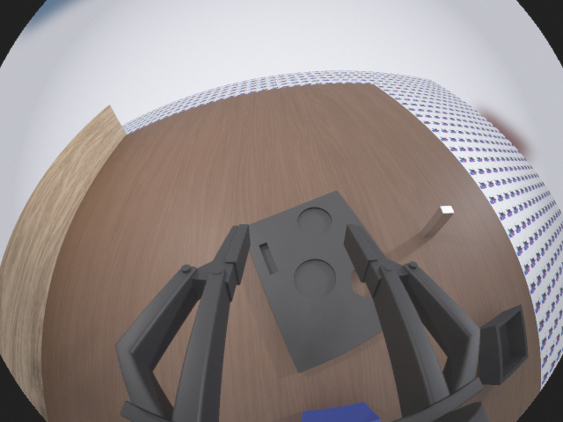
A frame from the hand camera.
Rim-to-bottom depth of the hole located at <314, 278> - 0.5 centimeters
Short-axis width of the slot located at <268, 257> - 1.1 centimeters
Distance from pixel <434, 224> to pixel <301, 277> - 18.4 centimeters
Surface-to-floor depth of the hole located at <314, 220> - 0.4 centimeters
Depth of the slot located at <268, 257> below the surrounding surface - 0.8 centimeters
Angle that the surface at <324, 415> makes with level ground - 90°
